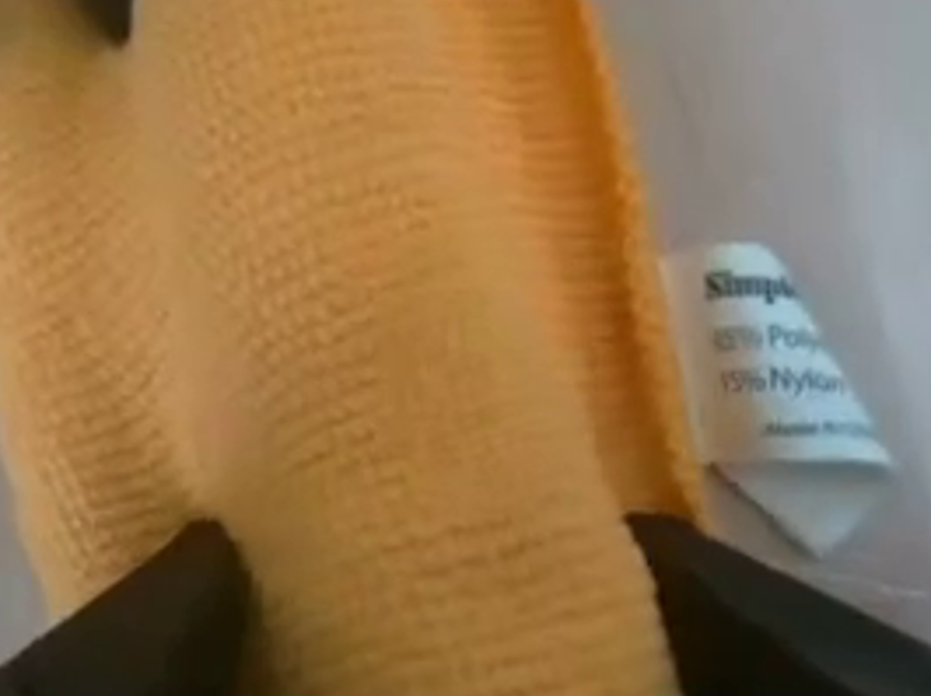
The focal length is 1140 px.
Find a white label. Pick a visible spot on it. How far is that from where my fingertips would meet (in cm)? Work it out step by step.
Where the fingertips would meet: pixel (427, 558), depth ≈ 10.9 cm
White label: pixel (782, 396), depth ≈ 10.4 cm
Ahead = object depth - fingertip depth = 10.4 - 10.9 = -0.5 cm
Right of the fingertips ≈ 3.2 cm
Down from the fingertips ≈ -1.6 cm
Total distance = √(ahead² + right² + down²) = √((-0.5)² + 3.2² + (-1.6)²) = 3.6 cm
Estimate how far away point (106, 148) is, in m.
0.113
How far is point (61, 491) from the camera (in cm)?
10.9
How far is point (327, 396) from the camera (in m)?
0.095
